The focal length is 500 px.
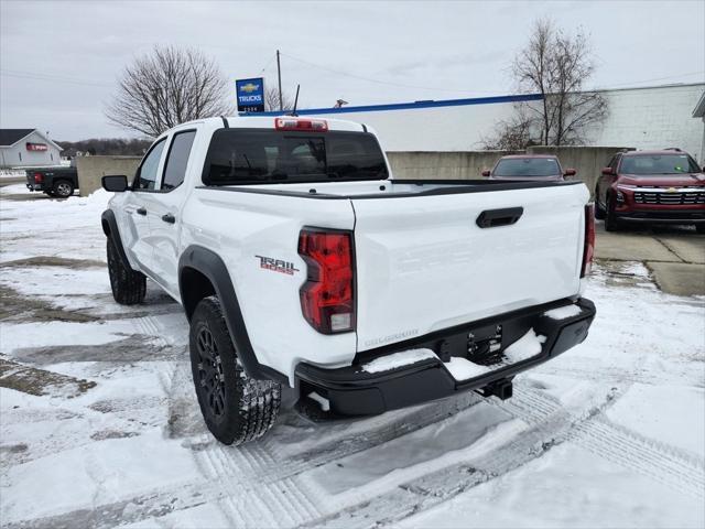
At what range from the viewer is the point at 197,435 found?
10.4 ft

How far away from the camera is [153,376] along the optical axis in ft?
13.3

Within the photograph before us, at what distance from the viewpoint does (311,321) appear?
208 cm

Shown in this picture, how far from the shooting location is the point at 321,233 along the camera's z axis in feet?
6.70

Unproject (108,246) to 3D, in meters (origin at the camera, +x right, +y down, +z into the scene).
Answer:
(-2.93, -0.22, 6.02)

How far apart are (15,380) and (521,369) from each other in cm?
384

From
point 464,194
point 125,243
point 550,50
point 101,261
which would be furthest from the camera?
point 550,50

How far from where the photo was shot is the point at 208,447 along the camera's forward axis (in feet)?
9.94

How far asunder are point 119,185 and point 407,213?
11.9ft

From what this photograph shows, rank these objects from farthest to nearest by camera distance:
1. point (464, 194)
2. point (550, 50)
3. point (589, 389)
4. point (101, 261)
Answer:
1. point (550, 50)
2. point (101, 261)
3. point (589, 389)
4. point (464, 194)

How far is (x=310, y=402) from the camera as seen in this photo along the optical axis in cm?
224

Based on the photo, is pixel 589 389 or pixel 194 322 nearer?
pixel 194 322

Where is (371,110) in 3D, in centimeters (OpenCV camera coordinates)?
(118, -942, 3073)

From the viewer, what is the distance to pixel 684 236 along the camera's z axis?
10.2m

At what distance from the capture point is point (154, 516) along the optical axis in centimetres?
246

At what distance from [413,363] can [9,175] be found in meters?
59.8

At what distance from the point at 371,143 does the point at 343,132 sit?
0.37m

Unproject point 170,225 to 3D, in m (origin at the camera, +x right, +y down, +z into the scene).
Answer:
(-1.37, -0.29, 3.76)

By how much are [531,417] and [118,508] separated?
8.27ft

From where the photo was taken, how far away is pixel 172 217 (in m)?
3.65

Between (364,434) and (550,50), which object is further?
(550,50)

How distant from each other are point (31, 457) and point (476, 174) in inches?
748

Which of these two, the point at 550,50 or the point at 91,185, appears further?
the point at 550,50
